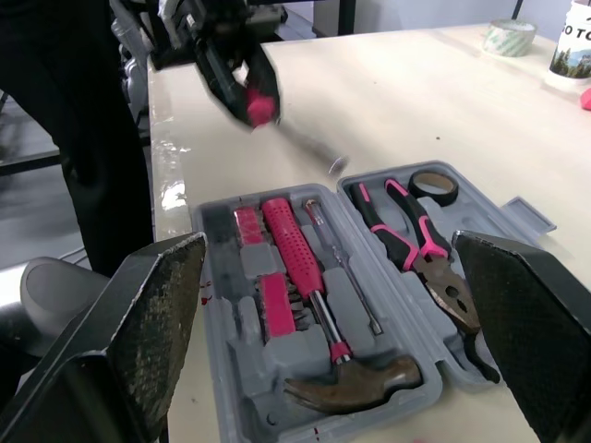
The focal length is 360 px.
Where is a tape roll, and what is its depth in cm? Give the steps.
Position in the image: (510, 37)
Edge pixels: (487, 33), (531, 42)
Size in pixels = sqrt((531 - 487)^2 + (42 - 33)^2) = 45 px
True size ≈ 7.3 cm
Distance from the camera = focal length * true size / size in pixels = 360 * 7.3 / 45 = 58.4 cm
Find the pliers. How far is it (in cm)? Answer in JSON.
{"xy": [428, 258], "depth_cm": 25.9}
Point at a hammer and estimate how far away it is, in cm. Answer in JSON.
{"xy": [362, 388], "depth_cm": 19.2}
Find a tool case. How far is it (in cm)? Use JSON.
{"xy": [251, 364], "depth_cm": 20.8}
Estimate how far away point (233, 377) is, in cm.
19.9
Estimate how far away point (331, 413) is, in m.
0.19
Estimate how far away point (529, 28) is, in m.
0.58
